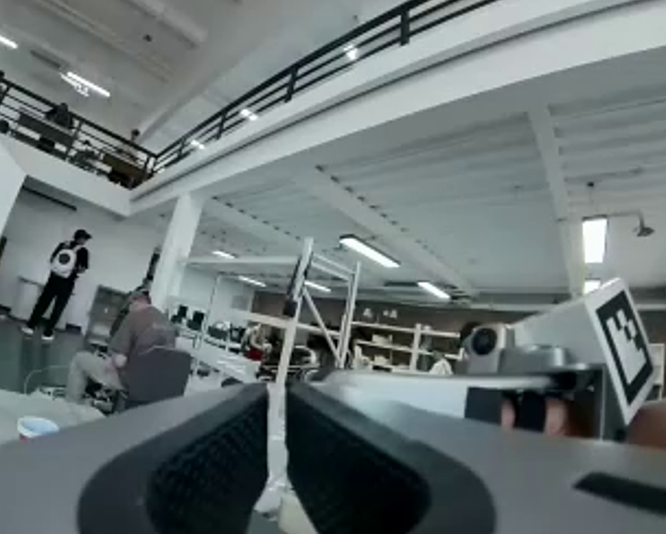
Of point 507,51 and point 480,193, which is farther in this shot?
point 480,193

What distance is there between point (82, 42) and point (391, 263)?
8.051 metres

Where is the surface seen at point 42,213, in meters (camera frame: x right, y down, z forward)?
(-4.943, -0.793, 4.310)

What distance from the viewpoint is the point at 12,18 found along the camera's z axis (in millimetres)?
3923

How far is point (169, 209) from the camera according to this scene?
430.6 centimetres

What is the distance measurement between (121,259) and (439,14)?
6062 mm

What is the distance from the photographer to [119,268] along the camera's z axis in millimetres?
5332

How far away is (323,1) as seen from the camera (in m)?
3.368

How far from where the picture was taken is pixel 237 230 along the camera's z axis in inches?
204.60

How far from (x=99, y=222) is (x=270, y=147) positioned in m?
4.395

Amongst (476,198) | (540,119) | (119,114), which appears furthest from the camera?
(119,114)

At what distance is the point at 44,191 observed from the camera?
13.969ft

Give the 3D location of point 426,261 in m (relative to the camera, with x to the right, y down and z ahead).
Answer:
(1.340, -0.065, 4.787)

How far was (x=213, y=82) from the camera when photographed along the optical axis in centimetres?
502.6

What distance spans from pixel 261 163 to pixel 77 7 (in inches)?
247.83

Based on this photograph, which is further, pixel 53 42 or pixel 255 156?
pixel 53 42

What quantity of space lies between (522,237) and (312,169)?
2.668 m

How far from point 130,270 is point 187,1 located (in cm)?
528.9

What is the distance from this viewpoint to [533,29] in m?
1.359

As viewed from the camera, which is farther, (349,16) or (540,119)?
(349,16)

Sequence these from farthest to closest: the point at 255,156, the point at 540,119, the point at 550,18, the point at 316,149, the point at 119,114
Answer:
the point at 119,114 > the point at 255,156 > the point at 316,149 > the point at 540,119 > the point at 550,18

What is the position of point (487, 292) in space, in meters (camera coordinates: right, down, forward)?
(2.864, 0.505, 6.070)

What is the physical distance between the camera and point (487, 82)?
4.928 ft
